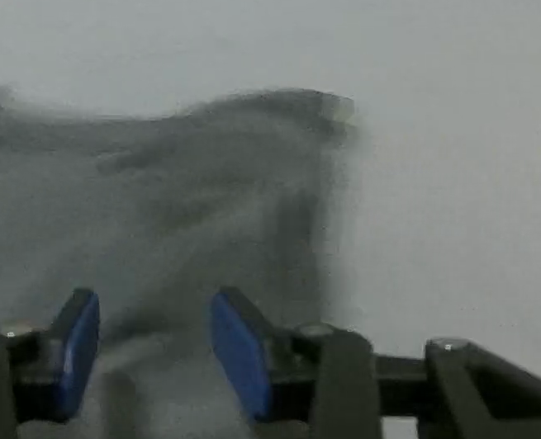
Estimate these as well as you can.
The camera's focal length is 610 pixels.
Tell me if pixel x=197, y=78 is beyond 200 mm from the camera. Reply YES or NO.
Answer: YES
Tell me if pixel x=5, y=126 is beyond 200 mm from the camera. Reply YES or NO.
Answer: YES
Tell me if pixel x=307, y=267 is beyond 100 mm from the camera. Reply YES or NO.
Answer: YES
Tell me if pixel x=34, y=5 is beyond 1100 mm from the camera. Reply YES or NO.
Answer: NO
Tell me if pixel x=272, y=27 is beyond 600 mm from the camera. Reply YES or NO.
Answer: NO
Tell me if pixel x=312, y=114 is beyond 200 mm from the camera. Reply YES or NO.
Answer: YES
